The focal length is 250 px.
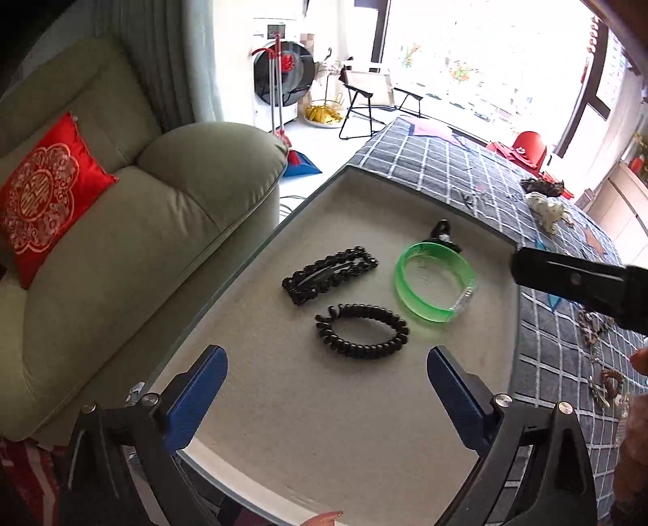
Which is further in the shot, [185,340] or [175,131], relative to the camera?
[175,131]

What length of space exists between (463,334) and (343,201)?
6.93 inches

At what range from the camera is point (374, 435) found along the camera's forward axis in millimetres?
135

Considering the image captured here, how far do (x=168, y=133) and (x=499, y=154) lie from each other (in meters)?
1.813

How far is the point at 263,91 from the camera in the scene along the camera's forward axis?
48.03 inches

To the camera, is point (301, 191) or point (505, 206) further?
point (301, 191)

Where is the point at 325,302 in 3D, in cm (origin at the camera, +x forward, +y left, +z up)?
(18.9, 0.1, -2.0)

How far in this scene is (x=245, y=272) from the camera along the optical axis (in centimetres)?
17.3

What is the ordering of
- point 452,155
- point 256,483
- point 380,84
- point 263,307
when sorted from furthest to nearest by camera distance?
point 380,84
point 452,155
point 263,307
point 256,483

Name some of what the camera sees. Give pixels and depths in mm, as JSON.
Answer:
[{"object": "checked cloth", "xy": [446, 162], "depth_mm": 368}]

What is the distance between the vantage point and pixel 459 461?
0.122m

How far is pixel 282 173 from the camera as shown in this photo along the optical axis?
48.1 cm

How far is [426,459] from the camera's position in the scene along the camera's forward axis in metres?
0.125

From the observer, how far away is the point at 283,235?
0.200 m

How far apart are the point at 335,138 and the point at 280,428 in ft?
5.950

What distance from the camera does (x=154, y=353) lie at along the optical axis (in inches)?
14.87

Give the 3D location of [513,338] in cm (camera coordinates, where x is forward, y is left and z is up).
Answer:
(15.2, -14.7, -4.8)

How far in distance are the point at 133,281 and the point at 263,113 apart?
146.3cm
